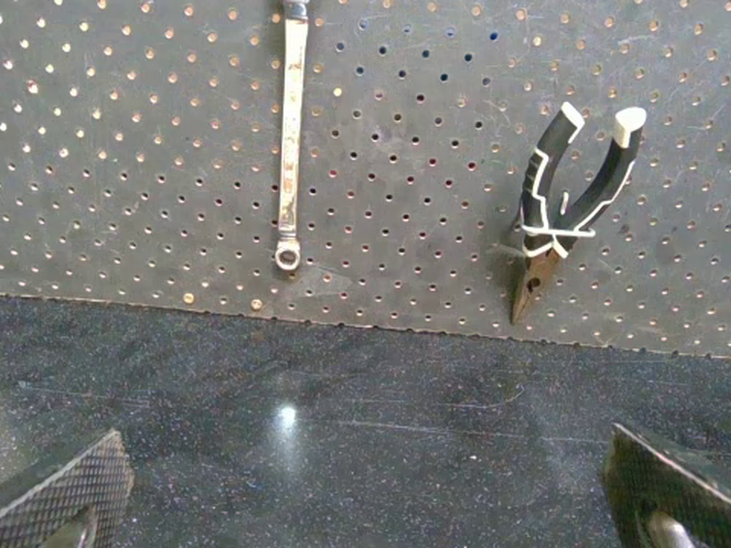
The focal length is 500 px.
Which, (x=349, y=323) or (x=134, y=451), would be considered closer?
(x=134, y=451)

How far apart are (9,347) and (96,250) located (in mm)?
87

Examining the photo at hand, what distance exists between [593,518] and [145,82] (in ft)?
1.19

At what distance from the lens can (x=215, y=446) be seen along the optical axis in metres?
0.28

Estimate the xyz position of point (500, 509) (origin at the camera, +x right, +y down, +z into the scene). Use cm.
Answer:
(7.0, 12.3, 25.7)

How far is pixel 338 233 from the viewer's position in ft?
1.15

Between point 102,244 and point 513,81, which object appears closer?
point 513,81

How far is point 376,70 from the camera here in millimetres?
304

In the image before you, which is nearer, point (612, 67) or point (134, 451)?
point (134, 451)

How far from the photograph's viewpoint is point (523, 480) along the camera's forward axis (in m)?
0.27

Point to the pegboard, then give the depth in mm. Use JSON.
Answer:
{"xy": [105, 152], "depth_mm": 330}

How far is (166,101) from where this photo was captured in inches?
12.38

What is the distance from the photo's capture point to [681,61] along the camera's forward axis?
0.30 m

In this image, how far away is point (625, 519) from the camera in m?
0.09

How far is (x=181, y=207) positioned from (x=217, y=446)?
0.549ft

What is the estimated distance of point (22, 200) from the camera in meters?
0.35

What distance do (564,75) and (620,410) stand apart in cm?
21.9

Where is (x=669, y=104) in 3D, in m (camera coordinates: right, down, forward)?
(0.187, -0.105, 0.307)
